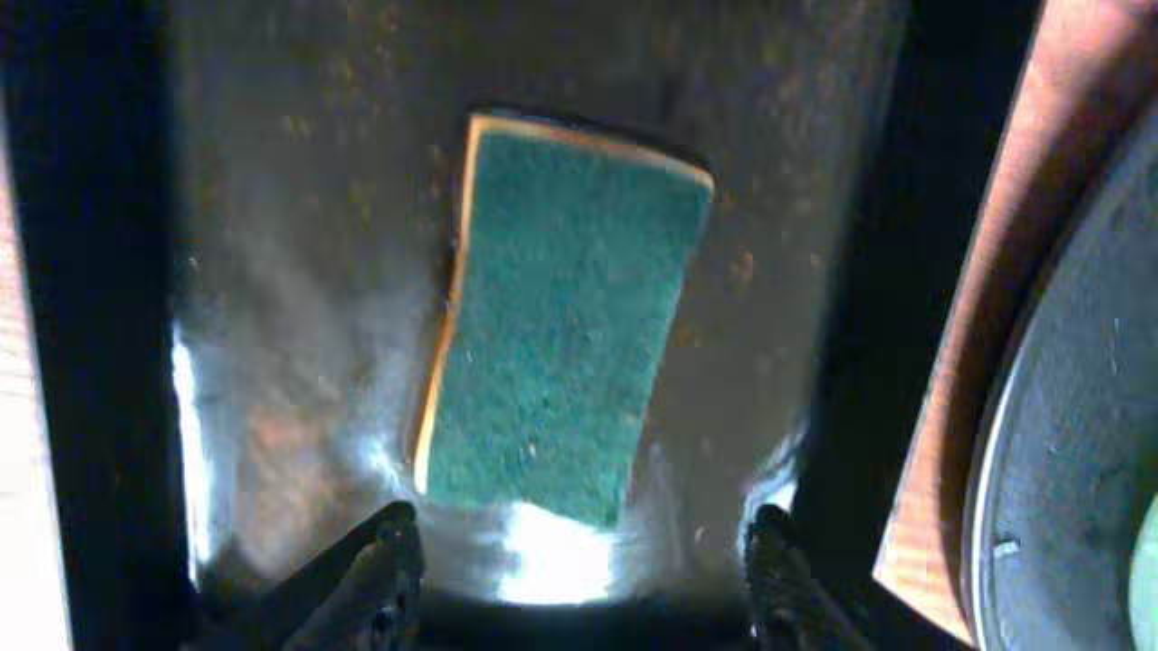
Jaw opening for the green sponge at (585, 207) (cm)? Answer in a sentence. The width across the green sponge at (585, 207) works out to 4.8 cm.
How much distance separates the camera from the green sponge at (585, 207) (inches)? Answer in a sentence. Relative to the camera, the green sponge at (585, 207) sits at a depth of 4.9 in.
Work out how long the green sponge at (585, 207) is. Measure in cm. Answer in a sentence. Along its longest axis, the green sponge at (585, 207) measures 8.6 cm.
